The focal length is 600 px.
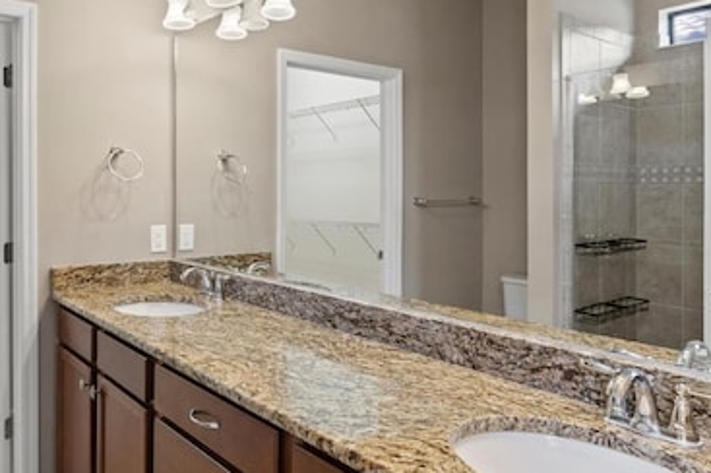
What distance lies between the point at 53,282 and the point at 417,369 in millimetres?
1588

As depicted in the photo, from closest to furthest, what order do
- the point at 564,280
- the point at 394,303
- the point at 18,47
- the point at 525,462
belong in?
the point at 525,462 → the point at 564,280 → the point at 394,303 → the point at 18,47

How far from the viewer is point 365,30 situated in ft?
6.14

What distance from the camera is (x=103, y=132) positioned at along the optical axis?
243cm

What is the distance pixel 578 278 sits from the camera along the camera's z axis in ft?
4.68

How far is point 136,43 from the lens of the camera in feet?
8.20

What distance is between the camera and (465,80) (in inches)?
63.0

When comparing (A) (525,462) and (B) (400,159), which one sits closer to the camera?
(A) (525,462)

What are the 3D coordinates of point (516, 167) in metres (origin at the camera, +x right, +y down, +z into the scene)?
(0.38, -0.17, 1.52)

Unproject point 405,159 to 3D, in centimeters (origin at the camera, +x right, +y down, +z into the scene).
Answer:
(14, -23, 178)

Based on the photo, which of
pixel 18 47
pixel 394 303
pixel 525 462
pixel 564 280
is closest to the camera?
pixel 525 462

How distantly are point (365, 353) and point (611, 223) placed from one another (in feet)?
2.23

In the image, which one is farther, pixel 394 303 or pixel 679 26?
pixel 394 303

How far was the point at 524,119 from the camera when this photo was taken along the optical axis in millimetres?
1496

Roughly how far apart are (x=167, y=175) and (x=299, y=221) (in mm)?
846

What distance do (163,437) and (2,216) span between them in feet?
4.10

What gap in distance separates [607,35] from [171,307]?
1725 mm

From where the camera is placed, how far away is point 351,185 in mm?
1978

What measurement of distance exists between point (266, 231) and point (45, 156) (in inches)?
37.6

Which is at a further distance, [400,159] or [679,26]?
[400,159]

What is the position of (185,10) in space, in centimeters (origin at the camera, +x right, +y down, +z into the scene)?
(-73, -97, 244)

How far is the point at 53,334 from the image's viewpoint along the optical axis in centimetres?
234

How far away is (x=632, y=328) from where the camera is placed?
4.43 ft
